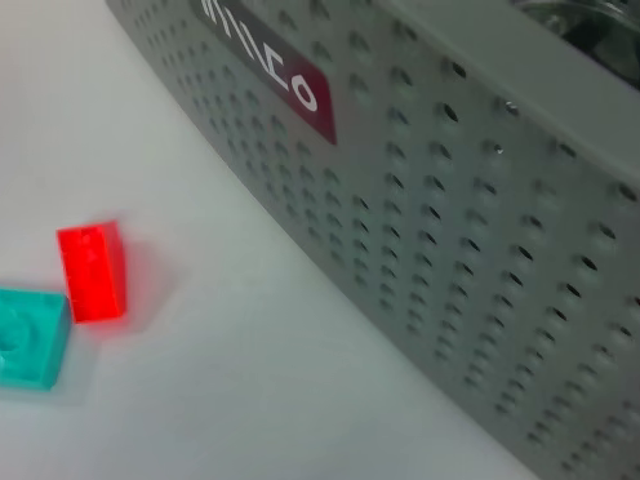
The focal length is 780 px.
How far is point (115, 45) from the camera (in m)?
0.312
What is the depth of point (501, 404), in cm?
19.8
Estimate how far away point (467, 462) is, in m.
0.231
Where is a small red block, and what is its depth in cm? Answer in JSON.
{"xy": [93, 271], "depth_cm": 25.3}
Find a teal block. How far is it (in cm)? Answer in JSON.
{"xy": [9, 337], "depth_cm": 25.4}
